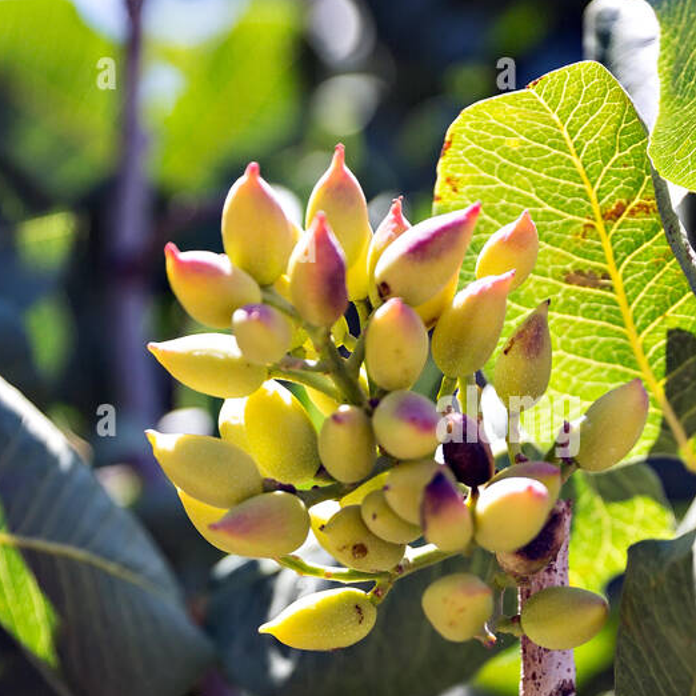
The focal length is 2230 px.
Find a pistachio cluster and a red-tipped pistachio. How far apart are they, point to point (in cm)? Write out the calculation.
Pistachio cluster: pixel (379, 411), depth ≈ 31.0 cm
Red-tipped pistachio: pixel (258, 228), depth ≈ 31.8 cm
Gap across the image ≈ 3.2 cm
Depth gap = 31.8 - 31.0 = 0.8 cm
Distance = √(gap across the image² + depth gap²) = √(3.2² + 0.8²) = 3.3 cm
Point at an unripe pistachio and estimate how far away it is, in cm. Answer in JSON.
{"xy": [342, 214], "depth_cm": 32.3}
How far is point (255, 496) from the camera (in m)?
0.317
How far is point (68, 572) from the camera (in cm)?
41.0
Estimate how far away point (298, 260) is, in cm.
31.3
